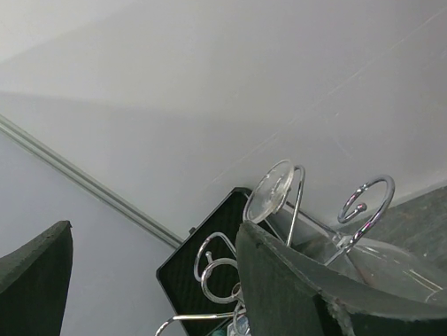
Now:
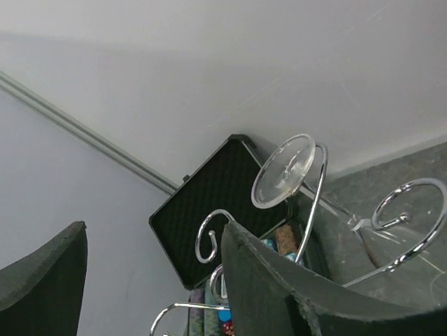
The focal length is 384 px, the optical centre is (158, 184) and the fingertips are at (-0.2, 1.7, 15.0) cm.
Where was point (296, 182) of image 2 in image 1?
[279, 199]
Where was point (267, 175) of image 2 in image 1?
[256, 199]
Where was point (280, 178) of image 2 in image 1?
[267, 199]
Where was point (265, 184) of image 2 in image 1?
[255, 206]
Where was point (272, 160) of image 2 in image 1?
[260, 186]
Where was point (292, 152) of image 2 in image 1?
[278, 176]
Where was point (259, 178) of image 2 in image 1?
[250, 202]
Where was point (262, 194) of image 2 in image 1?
[251, 214]
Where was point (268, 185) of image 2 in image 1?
[257, 206]
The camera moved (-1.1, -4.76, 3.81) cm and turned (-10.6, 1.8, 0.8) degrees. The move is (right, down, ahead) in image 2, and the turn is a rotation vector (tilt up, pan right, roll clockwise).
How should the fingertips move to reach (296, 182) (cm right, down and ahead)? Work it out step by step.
In image 1: (279, 199)
Lens distortion: small
Corrected for the turn = (279, 199) rotated by (10.6, -1.8, -0.8) degrees = (267, 126)
Disparity in y = 126 - 182 = -56 px
Pixels from centre = 126 - 184 = -58 px
Depth = (focal length × move down - pixels from centre × move ahead) / disparity = (384 × (-4.76) - (-58) × 3.81) / (-56) = (-1827.84 - (-220.98)) / (-56) = -1606.86 / (-56) = 28.7 cm
Right of the camera = (x - centre x) × depth / focal length = (296 - 158) × 28.7 / 384 = 10.3 cm
Down from the camera = (y - centre y) × depth / focal length = (182 - 184) × 28.7 / 384 = -0.1 cm
Offset = (right, down, depth) - fingertips = (10.3, -0.1, 28.7) - (-0.2, 1.7, 15.0) = (10.5, -1.8, 13.7) cm
Between the fingers? no
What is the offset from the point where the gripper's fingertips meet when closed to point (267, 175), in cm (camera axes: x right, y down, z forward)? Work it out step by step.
In image 1: (256, 199)
Lens distortion: small
Corrected for the turn = (256, 199) rotated by (10.6, -1.8, -0.8) degrees = (244, 126)
Disparity in y = 126 - 175 = -49 px
Pixels from centre = 126 - 184 = -58 px
Depth = (focal length × move down - pixels from centre × move ahead) / disparity = (384 × (-4.76) - (-58) × 3.81) / (-49) = (-1827.84 - (-220.98)) / (-49) = -1606.86 / (-49) = 32.8 cm
Right of the camera = (x - centre x) × depth / focal length = (267 - 158) × 32.8 / 384 = 9.3 cm
Down from the camera = (y - centre y) × depth / focal length = (175 - 184) × 32.8 / 384 = -0.8 cm
Offset = (right, down, depth) - fingertips = (9.3, -0.8, 32.8) - (-0.2, 1.7, 15.0) = (9.5, -2.5, 17.8) cm
Between the fingers? no
